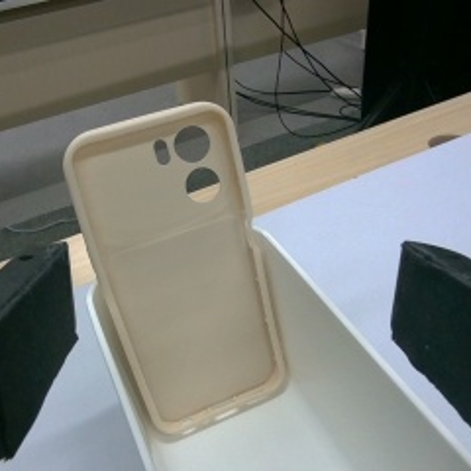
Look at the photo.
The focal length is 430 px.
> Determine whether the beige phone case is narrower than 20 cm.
Yes.
